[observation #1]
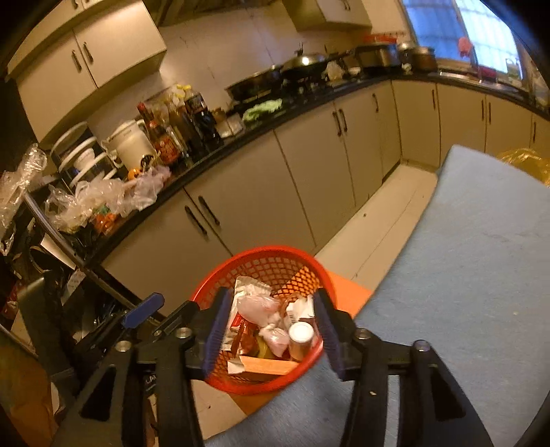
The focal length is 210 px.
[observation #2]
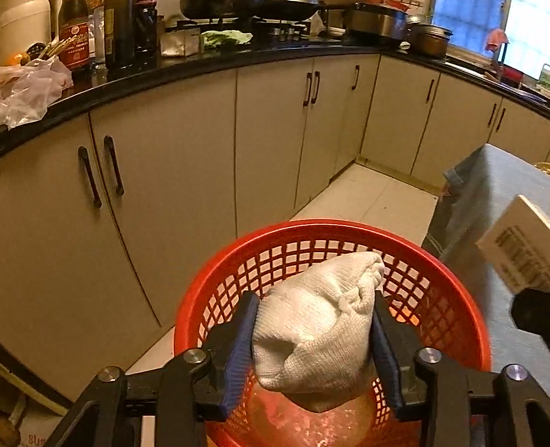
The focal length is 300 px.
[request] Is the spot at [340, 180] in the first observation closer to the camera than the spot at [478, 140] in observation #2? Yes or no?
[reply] yes
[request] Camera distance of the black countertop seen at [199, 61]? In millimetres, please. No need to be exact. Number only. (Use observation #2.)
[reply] 553
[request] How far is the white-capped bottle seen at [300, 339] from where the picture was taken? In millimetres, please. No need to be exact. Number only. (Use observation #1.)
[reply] 223
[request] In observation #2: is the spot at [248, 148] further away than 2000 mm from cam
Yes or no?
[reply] no
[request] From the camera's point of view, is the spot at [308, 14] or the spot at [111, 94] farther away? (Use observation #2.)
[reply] spot at [308, 14]
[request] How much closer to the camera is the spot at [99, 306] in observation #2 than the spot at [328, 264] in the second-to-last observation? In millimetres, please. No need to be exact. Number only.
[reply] 516
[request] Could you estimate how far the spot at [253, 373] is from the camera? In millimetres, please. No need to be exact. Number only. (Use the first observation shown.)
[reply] 218
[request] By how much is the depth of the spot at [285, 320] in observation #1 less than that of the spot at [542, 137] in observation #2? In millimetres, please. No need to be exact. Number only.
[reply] 740
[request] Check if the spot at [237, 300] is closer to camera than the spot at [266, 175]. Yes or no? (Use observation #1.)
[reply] yes
